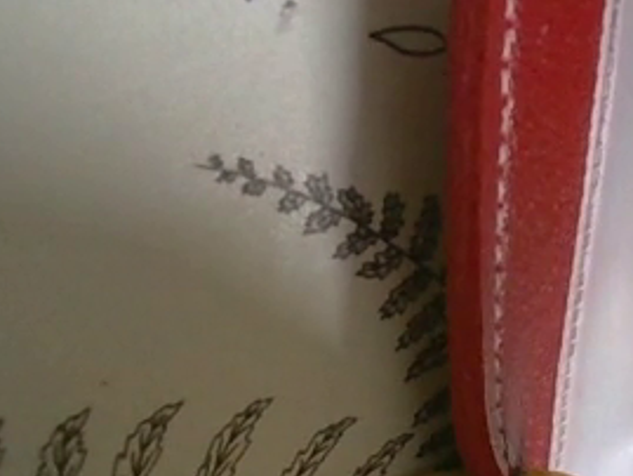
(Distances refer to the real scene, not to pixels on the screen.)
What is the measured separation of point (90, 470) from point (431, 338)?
1.25 inches

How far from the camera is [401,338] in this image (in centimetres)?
8.4

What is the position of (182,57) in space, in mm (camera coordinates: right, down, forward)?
(-9, -12, 63)

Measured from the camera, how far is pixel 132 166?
6.4cm

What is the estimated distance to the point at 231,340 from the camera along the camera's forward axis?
73 mm

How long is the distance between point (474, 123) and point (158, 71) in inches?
0.91

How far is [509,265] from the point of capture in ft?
0.248

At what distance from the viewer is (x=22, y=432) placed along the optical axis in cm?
6.6

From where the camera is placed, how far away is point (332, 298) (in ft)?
0.255

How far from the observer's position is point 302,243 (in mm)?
74

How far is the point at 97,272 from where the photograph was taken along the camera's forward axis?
6.5 centimetres

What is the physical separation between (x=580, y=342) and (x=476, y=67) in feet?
0.103

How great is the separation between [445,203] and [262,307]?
0.017m

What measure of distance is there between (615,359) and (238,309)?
0.128 ft

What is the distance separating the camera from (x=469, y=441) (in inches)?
3.33

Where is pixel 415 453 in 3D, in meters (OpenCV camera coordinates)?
(0.010, 0.021, 0.090)

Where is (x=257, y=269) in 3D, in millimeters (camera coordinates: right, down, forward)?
(-4, 2, 72)
